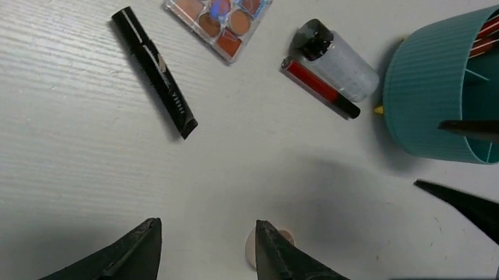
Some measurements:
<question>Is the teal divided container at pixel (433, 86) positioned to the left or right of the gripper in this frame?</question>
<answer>right</answer>
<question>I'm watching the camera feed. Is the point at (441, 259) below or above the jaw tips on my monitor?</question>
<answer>below</answer>
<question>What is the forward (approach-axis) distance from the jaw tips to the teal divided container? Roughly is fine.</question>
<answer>about 186 millimetres</answer>
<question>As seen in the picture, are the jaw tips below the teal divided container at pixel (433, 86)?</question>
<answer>yes</answer>
